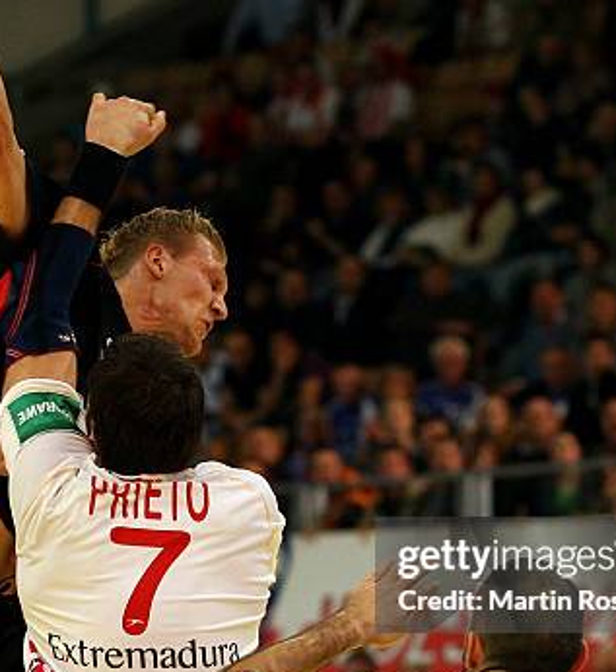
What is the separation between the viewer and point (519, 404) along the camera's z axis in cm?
2926

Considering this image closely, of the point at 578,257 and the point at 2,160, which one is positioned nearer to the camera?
the point at 2,160

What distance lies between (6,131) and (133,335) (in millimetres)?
1102

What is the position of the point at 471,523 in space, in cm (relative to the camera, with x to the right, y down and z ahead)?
(74, 85, 2474)

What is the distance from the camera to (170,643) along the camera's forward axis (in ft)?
36.0

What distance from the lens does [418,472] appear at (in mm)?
28354

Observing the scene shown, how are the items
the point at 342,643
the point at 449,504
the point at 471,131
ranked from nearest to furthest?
the point at 342,643 < the point at 449,504 < the point at 471,131

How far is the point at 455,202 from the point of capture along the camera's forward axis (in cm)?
3738

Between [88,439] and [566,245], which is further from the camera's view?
[566,245]

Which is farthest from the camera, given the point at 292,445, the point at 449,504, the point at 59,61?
the point at 59,61

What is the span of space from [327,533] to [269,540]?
1629cm

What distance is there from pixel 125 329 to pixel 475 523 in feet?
42.0

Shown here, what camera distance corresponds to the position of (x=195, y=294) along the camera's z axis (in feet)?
40.4

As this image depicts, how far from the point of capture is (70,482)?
1086 centimetres

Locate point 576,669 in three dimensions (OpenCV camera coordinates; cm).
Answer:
(50, 62, 1019)

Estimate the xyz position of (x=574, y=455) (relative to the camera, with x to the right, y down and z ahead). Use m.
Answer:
(1.30, 0.58, 26.70)

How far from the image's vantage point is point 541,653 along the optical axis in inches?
393

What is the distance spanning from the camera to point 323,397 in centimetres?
3290

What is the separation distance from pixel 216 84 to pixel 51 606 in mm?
34350

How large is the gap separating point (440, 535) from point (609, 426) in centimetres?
953

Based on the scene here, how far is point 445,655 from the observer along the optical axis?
1000 inches

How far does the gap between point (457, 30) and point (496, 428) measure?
49.8ft

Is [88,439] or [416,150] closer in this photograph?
[88,439]
